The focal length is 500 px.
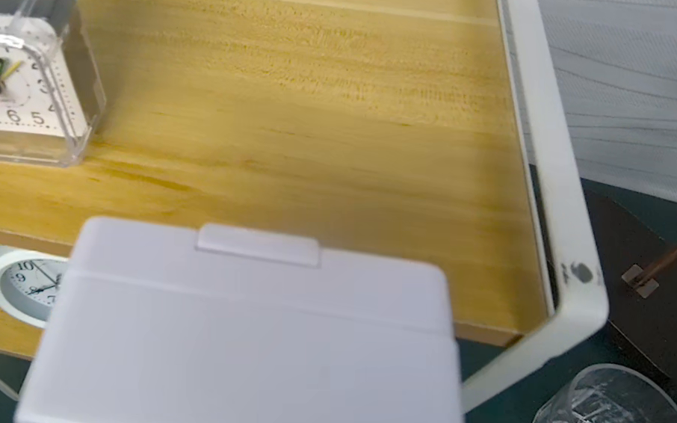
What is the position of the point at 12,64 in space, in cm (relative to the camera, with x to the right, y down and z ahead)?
(-10.1, -4.2, 13.6)

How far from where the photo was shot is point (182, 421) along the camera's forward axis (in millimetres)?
68

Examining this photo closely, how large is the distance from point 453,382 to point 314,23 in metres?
0.19

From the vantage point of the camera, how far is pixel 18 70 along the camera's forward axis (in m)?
0.14

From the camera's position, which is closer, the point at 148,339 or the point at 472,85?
the point at 148,339

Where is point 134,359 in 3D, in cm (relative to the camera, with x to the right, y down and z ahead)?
(-3.0, 2.0, 7.0)

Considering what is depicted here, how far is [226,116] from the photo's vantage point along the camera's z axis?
195 millimetres

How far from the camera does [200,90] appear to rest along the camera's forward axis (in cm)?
20.0

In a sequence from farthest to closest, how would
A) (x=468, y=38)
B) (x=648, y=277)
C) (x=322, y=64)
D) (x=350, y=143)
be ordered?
(x=648, y=277)
(x=468, y=38)
(x=322, y=64)
(x=350, y=143)

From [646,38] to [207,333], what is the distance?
0.56 meters

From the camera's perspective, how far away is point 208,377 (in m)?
0.07

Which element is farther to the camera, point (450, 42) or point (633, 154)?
point (633, 154)

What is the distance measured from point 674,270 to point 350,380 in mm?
618

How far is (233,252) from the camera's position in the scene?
8.2 cm

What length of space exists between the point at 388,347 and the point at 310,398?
0.01 meters

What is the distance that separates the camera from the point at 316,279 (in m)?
0.08

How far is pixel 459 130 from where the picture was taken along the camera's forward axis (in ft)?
0.69

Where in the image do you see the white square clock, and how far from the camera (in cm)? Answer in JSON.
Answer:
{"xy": [242, 381], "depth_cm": 7.2}
